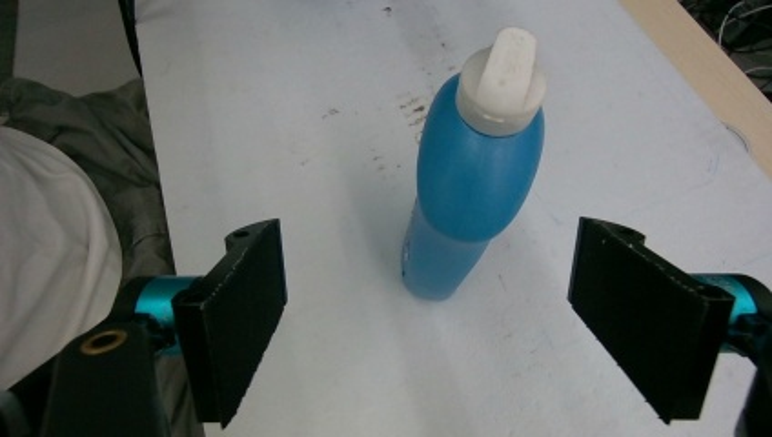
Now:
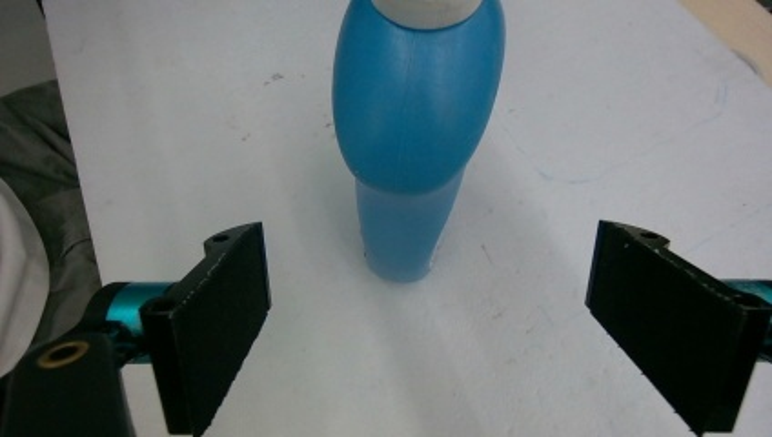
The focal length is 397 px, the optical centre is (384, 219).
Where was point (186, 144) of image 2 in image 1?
[252, 163]
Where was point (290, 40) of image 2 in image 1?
[346, 80]
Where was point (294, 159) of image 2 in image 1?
[344, 185]
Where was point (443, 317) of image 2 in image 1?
[462, 333]
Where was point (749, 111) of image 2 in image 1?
[735, 182]
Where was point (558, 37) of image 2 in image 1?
[577, 100]
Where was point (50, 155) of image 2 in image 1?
[125, 158]
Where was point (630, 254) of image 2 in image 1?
on the gripper
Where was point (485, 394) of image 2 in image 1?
[492, 400]
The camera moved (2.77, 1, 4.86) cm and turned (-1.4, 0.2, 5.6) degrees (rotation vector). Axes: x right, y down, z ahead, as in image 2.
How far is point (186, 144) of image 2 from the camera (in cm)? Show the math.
In image 1: (252, 163)
Lens distortion: small
With the camera's turn undone = (252, 163) rotated by (1.4, -0.2, -5.6) degrees = (245, 166)
Shift in x = 245 - 186 = 59 px
Pixels from centre = 245 - 384 = -139 px
Depth = (focal length * move right - pixels from centre * move ahead) / shift = (397 * 2.77 - (-139) * 4.86) / 59 = (1099.69 - (-675.54)) / 59 = 1775.23 / 59 = 30.1 cm
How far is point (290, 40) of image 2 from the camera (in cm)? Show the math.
In image 1: (346, 80)
Lens distortion: small
With the camera's turn undone = (346, 80) rotated by (1.4, -0.2, -5.6) degrees = (330, 73)
Shift in x = 330 - 290 = 40 px
Pixels from centre = 330 - 384 = -54 px
Depth = (focal length * move right - pixels from centre * move ahead) / shift = (397 * 2.77 - (-54) * 4.86) / 40 = (1099.69 - (-262.44)) / 40 = 1362.13 / 40 = 34.1 cm
